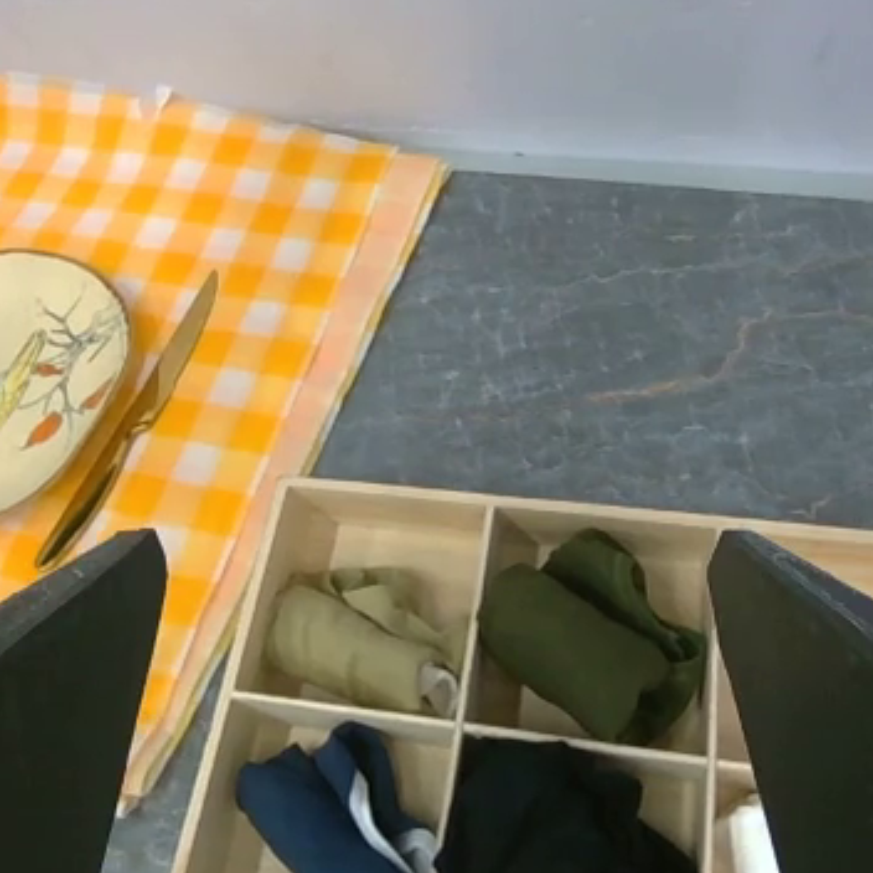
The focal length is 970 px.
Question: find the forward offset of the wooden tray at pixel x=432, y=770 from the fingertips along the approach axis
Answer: 8.2 cm.

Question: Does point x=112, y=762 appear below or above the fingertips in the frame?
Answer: Below.

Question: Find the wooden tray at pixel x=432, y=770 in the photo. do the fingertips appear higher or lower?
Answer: Higher.

